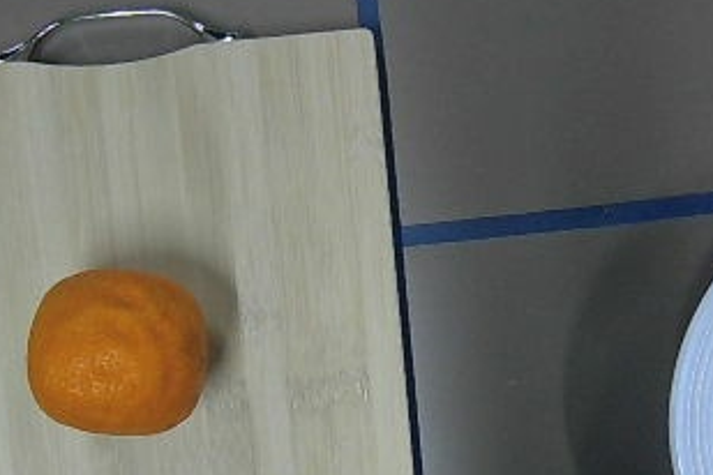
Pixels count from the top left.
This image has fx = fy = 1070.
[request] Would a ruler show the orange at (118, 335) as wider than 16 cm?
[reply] No.
